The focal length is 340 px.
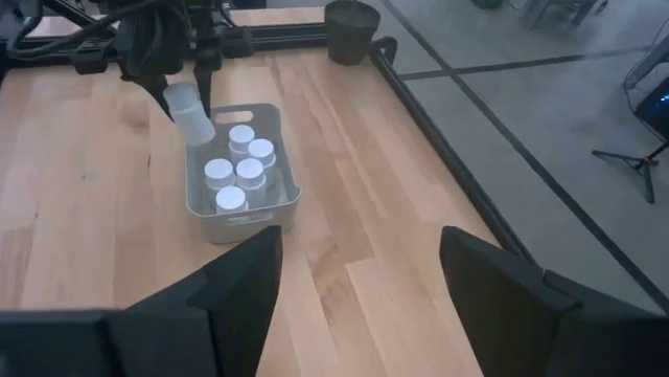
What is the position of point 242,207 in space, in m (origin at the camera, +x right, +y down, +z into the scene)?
(-0.111, 0.024, 0.420)

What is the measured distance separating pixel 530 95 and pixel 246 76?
2.329 metres

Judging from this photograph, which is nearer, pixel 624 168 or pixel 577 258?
pixel 577 258

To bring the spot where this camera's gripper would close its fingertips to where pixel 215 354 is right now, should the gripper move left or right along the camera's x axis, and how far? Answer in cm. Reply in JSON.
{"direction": "left", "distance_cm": 3.1}

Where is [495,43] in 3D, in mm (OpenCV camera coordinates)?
(1344, -1194, 2792)

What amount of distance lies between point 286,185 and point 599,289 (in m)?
1.631

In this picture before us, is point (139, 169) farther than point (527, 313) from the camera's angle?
Yes

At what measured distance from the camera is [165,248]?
0.447 m

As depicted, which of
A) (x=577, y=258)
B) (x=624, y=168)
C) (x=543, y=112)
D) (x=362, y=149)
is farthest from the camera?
(x=543, y=112)

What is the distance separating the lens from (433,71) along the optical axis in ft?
7.915

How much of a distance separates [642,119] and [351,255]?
113.10 inches

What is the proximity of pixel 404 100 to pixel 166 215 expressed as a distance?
49.3cm

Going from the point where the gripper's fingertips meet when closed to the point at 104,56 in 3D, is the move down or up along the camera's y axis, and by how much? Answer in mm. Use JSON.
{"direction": "up", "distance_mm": 150}

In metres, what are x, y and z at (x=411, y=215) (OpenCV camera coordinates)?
(0.122, 0.043, 0.530)

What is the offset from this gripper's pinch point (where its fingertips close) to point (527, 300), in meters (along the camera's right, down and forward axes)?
(0.029, 0.004, -0.041)

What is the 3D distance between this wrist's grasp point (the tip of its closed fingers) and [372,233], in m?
0.397

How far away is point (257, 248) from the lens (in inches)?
3.38

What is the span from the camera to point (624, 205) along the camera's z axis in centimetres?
181.1

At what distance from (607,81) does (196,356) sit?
3.447 m

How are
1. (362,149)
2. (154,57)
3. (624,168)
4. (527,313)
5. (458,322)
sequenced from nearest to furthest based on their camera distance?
1. (527,313)
2. (154,57)
3. (458,322)
4. (362,149)
5. (624,168)

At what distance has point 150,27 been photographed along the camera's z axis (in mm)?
304

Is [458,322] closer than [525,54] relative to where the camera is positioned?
Yes

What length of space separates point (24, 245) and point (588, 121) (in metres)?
2.824

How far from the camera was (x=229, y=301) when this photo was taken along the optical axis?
65mm

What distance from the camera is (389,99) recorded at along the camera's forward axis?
2.308 feet

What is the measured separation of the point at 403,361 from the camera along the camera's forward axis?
39.8 centimetres

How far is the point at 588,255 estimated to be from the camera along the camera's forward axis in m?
1.578
